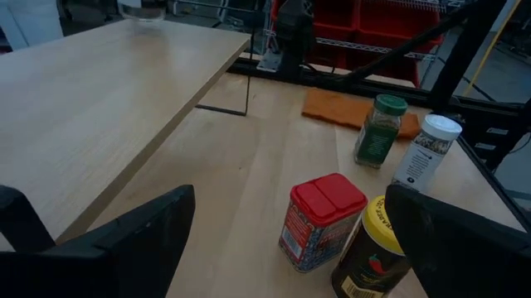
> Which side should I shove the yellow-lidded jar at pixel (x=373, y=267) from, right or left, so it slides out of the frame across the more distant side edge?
right
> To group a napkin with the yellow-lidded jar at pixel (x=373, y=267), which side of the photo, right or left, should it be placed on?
right
